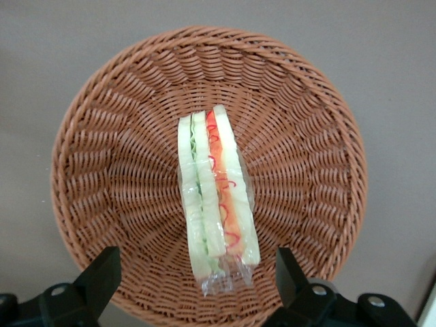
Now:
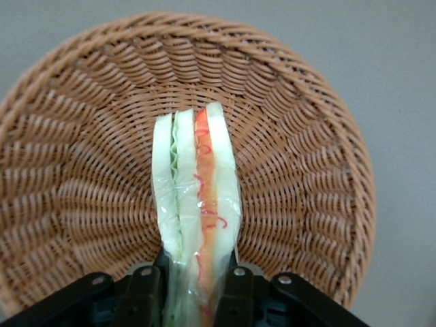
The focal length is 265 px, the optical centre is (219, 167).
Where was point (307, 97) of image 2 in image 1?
[311, 90]
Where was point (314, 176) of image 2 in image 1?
[318, 154]
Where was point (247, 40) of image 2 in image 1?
[263, 46]
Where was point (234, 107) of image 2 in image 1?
[251, 99]
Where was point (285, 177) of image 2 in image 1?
[294, 156]
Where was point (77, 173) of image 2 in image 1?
[124, 156]
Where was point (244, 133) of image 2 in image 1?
[260, 120]
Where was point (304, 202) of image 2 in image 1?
[310, 177]
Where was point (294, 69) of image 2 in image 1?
[301, 68]
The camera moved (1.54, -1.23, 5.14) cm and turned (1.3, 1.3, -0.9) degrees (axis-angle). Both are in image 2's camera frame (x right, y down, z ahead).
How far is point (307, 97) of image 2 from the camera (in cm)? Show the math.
In image 1: (311, 90)
Lens distortion: small
Corrected for the turn = (311, 90) rotated by (-1.3, -1.3, 0.9) degrees = (305, 98)
Parallax in x = 305 - 307 = -2 px, too small to triangulate
Depth by eye ≈ 18.0 cm
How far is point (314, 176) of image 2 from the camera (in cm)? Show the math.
In image 1: (318, 154)
Lens distortion: small
Corrected for the turn = (318, 154) rotated by (-1.3, -1.3, 0.9) degrees = (311, 162)
Parallax in y = 162 - 176 = -14 px
Pixels from centre = 162 - 167 = -5 px
Depth = (focal length * move down - pixels from centre * move ahead) / parallax = (265 * (-1.23) - (-5) * 5.14) / (-14) = (-325.95 - (-25.7)) / (-14) = -300.25 / (-14) = 21.4 cm
